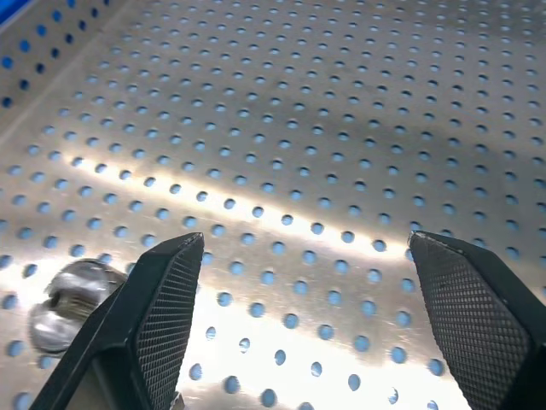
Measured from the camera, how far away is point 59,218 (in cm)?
20.3

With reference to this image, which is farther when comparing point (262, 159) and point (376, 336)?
point (262, 159)

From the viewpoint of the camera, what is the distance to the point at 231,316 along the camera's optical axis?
0.580 ft

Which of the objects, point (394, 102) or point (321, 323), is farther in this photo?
point (394, 102)

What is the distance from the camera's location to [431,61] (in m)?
0.270

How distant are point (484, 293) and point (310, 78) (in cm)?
22.4

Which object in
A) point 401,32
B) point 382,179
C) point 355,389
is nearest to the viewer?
point 355,389

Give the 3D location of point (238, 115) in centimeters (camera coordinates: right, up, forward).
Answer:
(-2.1, 6.4, 24.1)

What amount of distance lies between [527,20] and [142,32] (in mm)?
342

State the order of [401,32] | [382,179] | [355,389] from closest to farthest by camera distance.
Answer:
[355,389]
[382,179]
[401,32]

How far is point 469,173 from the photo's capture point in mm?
217

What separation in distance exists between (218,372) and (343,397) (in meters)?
0.061

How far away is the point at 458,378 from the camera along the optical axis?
77 millimetres

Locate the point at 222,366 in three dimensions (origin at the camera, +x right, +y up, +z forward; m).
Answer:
(-0.023, -0.080, 0.166)

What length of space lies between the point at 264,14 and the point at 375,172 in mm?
185

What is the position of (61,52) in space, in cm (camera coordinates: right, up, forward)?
(-16.3, 12.0, 26.2)

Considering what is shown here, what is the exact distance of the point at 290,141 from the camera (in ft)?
0.754

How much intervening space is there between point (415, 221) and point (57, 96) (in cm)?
26.9

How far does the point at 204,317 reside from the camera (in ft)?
0.579

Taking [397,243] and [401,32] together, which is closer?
[397,243]

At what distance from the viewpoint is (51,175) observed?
0.217m

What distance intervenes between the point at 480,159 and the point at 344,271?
126mm

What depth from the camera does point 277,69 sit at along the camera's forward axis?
264mm
